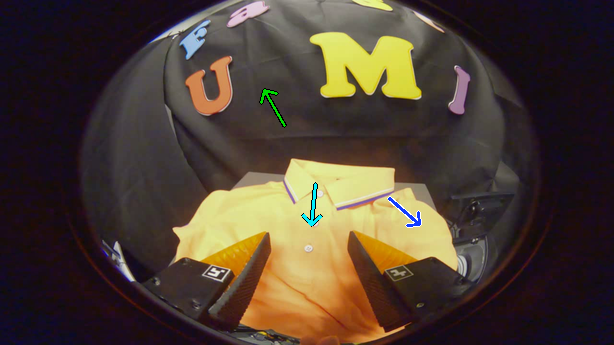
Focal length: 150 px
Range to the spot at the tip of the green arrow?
0.482 m
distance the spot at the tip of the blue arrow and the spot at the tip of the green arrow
0.634 m
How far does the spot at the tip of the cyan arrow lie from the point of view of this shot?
0.175 m
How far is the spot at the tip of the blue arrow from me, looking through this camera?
0.142 m
